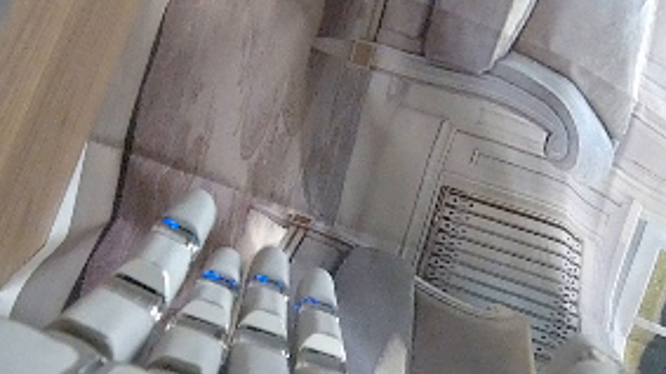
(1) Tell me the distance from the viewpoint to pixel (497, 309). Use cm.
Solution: About 56.8cm
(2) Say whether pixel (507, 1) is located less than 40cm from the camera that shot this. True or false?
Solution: False
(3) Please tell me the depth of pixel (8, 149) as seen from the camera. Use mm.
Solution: About 393mm
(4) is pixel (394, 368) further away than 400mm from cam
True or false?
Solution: True
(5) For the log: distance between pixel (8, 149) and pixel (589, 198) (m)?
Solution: About 0.573m
